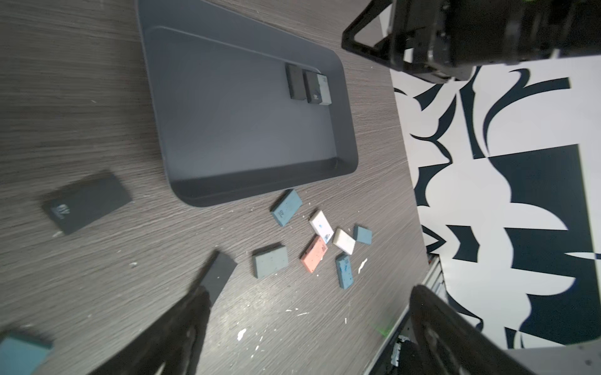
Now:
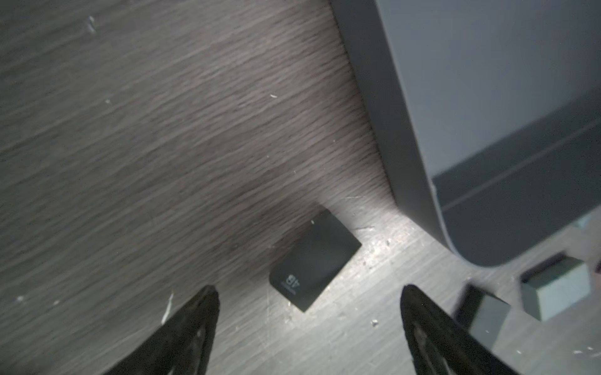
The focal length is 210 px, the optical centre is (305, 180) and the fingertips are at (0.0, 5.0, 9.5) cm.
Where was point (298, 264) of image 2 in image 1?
[73, 199]
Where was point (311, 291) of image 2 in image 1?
[79, 221]
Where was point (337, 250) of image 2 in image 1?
[112, 198]
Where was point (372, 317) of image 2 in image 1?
[132, 260]
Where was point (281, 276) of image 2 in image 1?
[54, 204]
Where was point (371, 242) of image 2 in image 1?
[144, 206]
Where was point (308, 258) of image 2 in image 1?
[84, 196]
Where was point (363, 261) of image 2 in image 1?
[135, 217]
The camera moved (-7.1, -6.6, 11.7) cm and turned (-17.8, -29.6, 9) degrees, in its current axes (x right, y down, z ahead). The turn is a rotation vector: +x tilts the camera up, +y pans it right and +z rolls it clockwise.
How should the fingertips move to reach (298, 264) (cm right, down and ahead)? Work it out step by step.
Same point in image 1: (73, 199)
Lens distortion: small
Corrected for the turn = (73, 199) rotated by (17.8, 29.6, -9) degrees = (235, 155)
Parallax in y = 155 - 264 = -109 px
Pixels from centre = 155 - 180 = -25 px
Depth = (focal length * move down - pixels from centre * move ahead) / parallax = (210 * (-6.6) - (-25) * 11.7) / (-109) = (-1386 - (-292.5)) / (-109) = -1093.5 / (-109) = 10.0 cm
Right of the camera ~ -0.4 cm
Down from the camera ~ 3.8 cm
From the fingertips = (right, down, depth) - fingertips = (-0.4, 3.8, 10.0) - (0.0, 5.0, 9.5) = (-0.4, -1.2, 0.5) cm
If I closed now, would that point be between the fingertips? maybe
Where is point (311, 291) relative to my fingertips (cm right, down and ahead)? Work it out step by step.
Same point in image 1: (79, 221)
Lens distortion: small
Corrected for the turn = (79, 221) rotated by (17.8, 29.6, -9) degrees = (243, 169)
Parallax in y = 169 - 291 = -122 px
Pixels from centre = 169 - 180 = -11 px
Depth = (focal length * move down - pixels from centre * move ahead) / parallax = (210 * (-6.6) - (-11) * 11.7) / (-122) = (-1386 - (-128.7)) / (-122) = -1257.3 / (-122) = 10.3 cm
Right of the camera ~ 0.3 cm
Down from the camera ~ 5.1 cm
From the fingertips = (right, down, depth) - fingertips = (0.3, 5.1, 10.3) - (0.0, 5.0, 9.5) = (0.3, 0.1, 0.8) cm
If I closed now, would that point be between the fingertips? maybe
